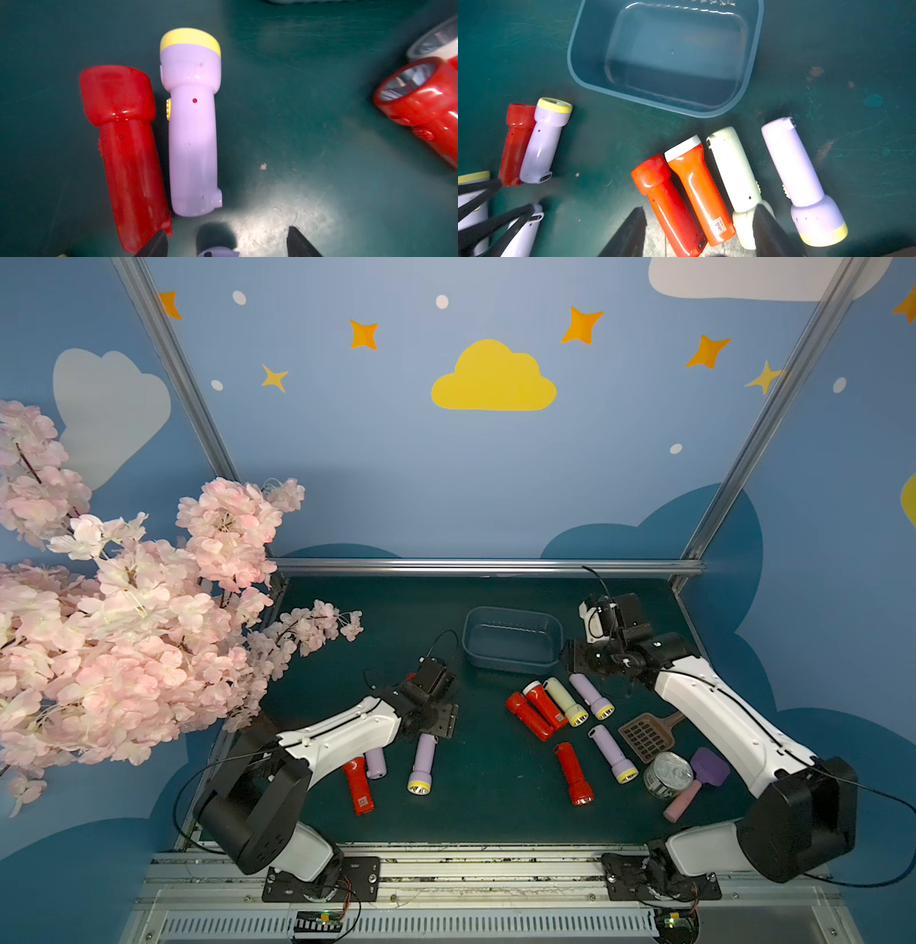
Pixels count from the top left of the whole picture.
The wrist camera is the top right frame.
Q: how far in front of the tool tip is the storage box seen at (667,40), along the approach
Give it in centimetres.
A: 26.4 centimetres.
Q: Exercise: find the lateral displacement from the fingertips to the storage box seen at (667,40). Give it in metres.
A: 0.045 metres to the left.
